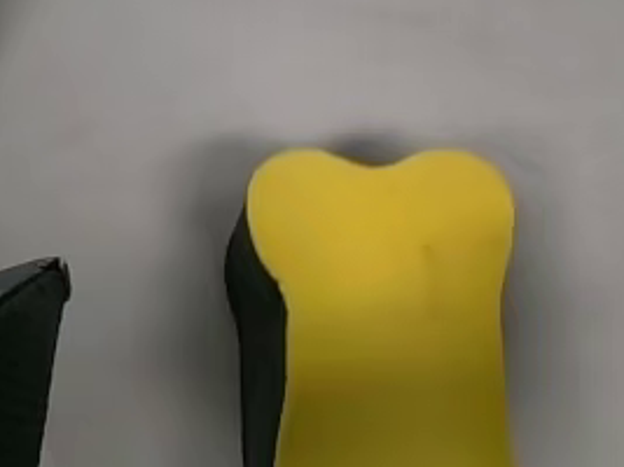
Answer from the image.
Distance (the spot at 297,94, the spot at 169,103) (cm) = 2.0
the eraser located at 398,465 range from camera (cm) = 11.7
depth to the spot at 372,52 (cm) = 14.8
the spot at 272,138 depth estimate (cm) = 14.6
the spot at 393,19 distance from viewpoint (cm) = 14.9
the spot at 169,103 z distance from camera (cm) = 14.3
